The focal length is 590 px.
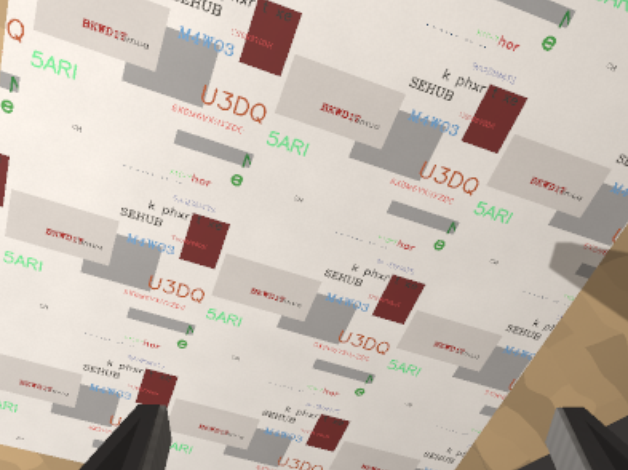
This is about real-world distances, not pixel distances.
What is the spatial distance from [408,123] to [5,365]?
0.182 meters

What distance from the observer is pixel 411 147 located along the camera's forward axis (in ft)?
0.626

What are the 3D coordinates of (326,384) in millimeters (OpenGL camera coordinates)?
(5, -61, -242)

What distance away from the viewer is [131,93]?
0.181 metres

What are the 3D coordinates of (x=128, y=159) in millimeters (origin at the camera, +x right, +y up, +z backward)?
(-60, 25, -192)

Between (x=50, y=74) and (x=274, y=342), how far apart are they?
12.3 cm

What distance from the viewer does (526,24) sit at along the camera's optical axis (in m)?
0.172

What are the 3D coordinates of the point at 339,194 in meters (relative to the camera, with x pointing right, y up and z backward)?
(0.009, 0.014, -0.199)

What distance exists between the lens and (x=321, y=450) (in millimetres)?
261

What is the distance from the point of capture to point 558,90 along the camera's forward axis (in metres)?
0.182

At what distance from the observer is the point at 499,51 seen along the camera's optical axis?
0.576ft

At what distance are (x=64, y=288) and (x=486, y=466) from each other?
0.195 meters

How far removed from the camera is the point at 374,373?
0.785 ft

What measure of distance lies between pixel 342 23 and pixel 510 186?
78 millimetres

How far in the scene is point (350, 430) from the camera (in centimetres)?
25.6

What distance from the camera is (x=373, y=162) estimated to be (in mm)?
193

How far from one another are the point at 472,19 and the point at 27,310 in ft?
0.610
